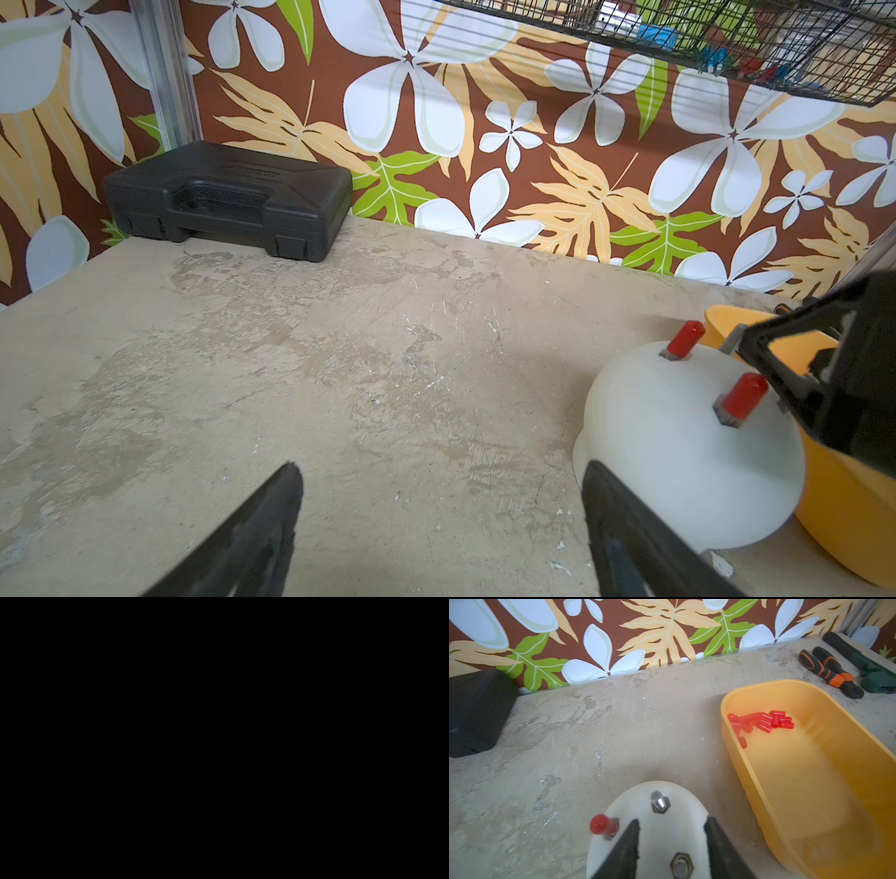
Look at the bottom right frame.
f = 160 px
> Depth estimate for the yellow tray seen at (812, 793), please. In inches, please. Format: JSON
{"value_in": 8.7}
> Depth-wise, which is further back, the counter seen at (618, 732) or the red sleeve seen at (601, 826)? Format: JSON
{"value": "counter"}
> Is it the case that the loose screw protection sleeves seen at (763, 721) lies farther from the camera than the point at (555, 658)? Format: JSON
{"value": false}
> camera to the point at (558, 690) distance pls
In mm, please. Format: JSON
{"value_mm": 398}
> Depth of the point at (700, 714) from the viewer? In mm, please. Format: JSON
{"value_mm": 321}
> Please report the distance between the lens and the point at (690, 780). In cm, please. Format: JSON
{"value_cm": 24.7}
